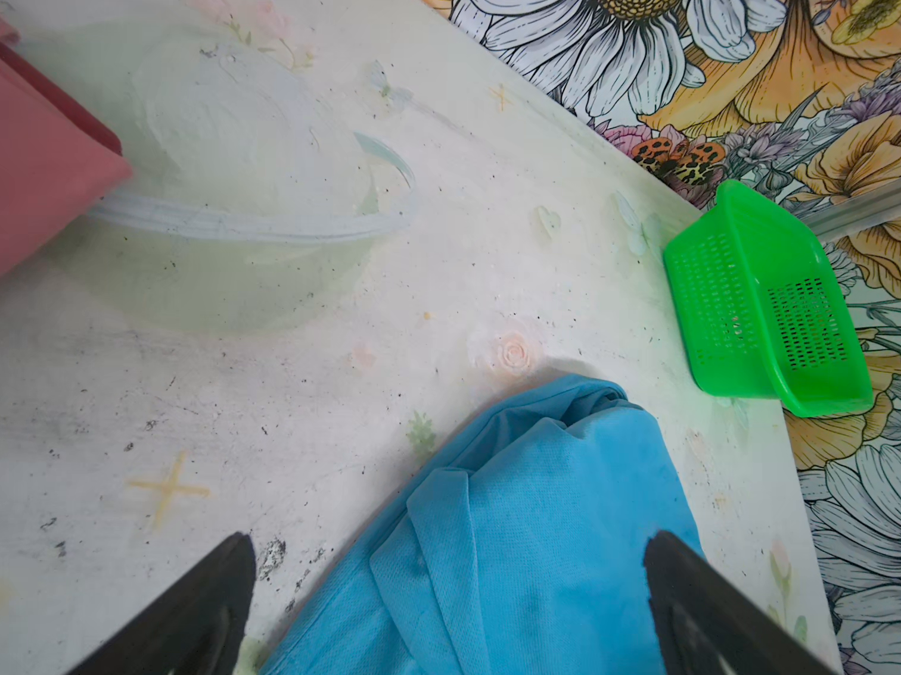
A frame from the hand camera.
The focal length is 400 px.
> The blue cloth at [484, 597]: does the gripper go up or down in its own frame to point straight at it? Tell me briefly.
Move the gripper down.
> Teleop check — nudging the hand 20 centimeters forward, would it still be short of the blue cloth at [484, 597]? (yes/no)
no
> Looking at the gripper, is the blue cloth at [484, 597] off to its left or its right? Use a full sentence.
The side of the gripper that the blue cloth at [484, 597] is on is the right.
